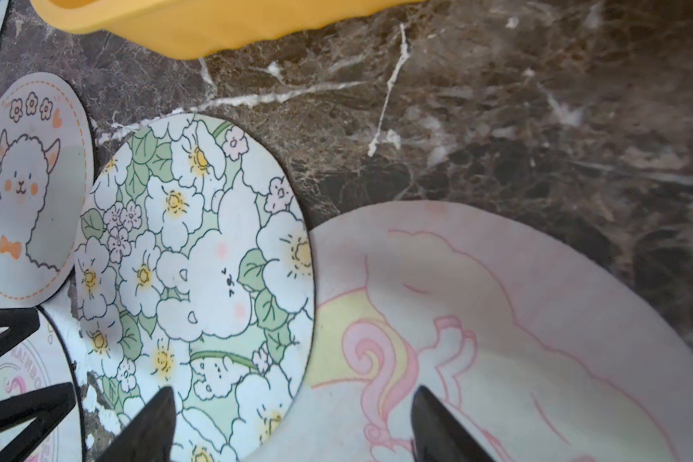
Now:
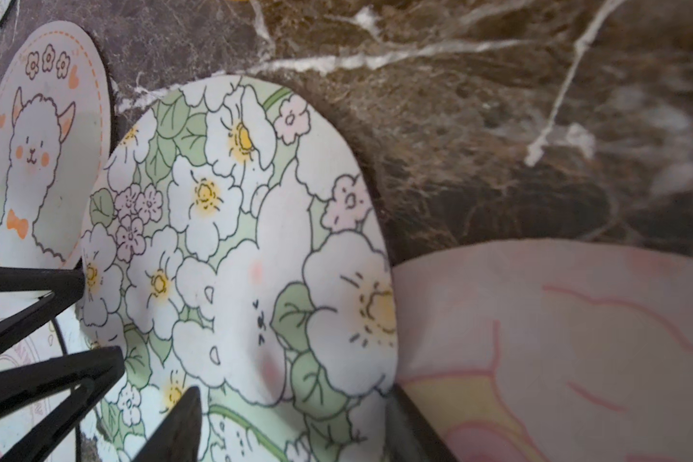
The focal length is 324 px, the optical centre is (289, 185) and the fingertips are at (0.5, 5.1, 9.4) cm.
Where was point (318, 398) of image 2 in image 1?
[271, 316]
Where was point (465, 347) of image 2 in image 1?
[350, 274]
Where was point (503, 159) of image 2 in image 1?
[356, 154]
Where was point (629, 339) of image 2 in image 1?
[428, 251]
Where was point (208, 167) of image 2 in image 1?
[175, 182]
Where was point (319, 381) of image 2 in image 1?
[272, 305]
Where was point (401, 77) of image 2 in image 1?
[298, 106]
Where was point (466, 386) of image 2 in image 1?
[353, 299]
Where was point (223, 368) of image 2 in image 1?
[200, 324]
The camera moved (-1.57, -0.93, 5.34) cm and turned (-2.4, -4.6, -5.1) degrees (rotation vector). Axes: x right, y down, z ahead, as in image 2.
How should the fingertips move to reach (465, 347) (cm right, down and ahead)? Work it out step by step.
Match in image 1: (350, 274)
Lens distortion: small
Corrected for the turn = (350, 274) rotated by (2.4, 4.6, 5.1) degrees = (369, 267)
Parallax in x = 369 − 465 = -96 px
Pixels from centre = 369 − 289 = 80 px
Depth = (focal length × move right − pixels from centre × move ahead) / parallax = (324 × (-1.57) − 80 × 5.34) / (-96) = (-508.68 − 427.2) / (-96) = -935.88 / (-96) = 9.7 cm
Right of the camera ≈ 5.3 cm
Down from the camera ≈ 4.5 cm
From the fingertips = (right, down, depth) − fingertips = (5.3, 4.5, 9.7) − (0.5, 5.1, 9.4) = (4.8, -0.6, 0.3) cm
Is that point where the fingertips would close? maybe
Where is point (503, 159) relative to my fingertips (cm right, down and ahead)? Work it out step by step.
Match in image 1: (356, 154)
Lens distortion: small
Corrected for the turn = (356, 154) rotated by (2.4, 4.6, 5.1) degrees = (387, 147)
Parallax in x = 387 − 503 = -116 px
Pixels from centre = 387 − 289 = 98 px
Depth = (focal length × move right − pixels from centre × move ahead) / parallax = (324 × (-1.57) − 98 × 5.34) / (-116) = (-508.68 − 523.32) / (-116) = -1032 / (-116) = 8.9 cm
Right of the camera = (x − centre x) × depth / focal length = (503 − 289) × 8.9 / 324 = 5.9 cm
Down from the camera = (y − centre y) × depth / focal length = (159 − 185) × 8.9 / 324 = -0.7 cm
From the fingertips = (right, down, depth) − fingertips = (5.9, -0.7, 8.9) − (0.5, 5.1, 9.4) = (5.4, -5.8, -0.5) cm
Is that point where the fingertips would close? no
